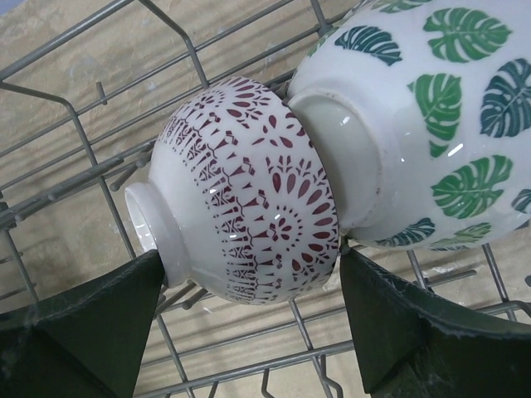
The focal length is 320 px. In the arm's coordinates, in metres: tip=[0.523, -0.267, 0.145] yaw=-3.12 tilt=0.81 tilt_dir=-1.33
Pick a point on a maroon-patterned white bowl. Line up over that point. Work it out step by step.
Maroon-patterned white bowl: at (241, 199)
Going straight down, the gripper lands at: (251, 256)
Offset right in the image ≈ 0.007 m, after correcting for the viewing angle (in raw pixels, the point is left of the landing spot)
Offset up in the image ≈ 0.027 m
Image right, in the arm's axes = (cos(yaw), sin(yaw)) = (cos(-3.12), sin(-3.12)) = (-1.000, -0.022)
Image up, in the arm's axes = (-sin(yaw), cos(yaw)) = (0.022, -1.000)
Move = offset right × image right + offset up × image up = 0.007 × (-1.000, -0.022) + 0.027 × (0.022, -1.000) = (-0.006, -0.027) m
Target = tip + move = (0.523, -0.267) + (-0.006, -0.027) = (0.517, -0.294) m
Length of the move = √((-0.006)² + (-0.027)²) = 0.028 m
Lined up already (within 0.02 m)? 0.028 ≥ 0.02, so no
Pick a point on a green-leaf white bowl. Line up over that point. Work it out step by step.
Green-leaf white bowl: at (431, 116)
Going straight down, the gripper lands at: (251, 256)
Offset right in the image ≈ 0.065 m
Offset up in the image ≈ 0.052 m
Image right, in the arm's axes = (cos(yaw), sin(yaw)) = (cos(-3.12), sin(-3.12)) = (-1.000, -0.022)
Image up, in the arm's axes = (-sin(yaw), cos(yaw)) = (0.022, -1.000)
Move = offset right × image right + offset up × image up = 0.065 × (-1.000, -0.022) + 0.052 × (0.022, -1.000) = (-0.064, -0.053) m
Target = tip + move = (0.523, -0.267) + (-0.064, -0.053) = (0.459, -0.320) m
Length of the move = √((-0.064)² + (-0.053)²) = 0.083 m
Lined up already (within 0.02 m)? 0.083 ≥ 0.02, so no
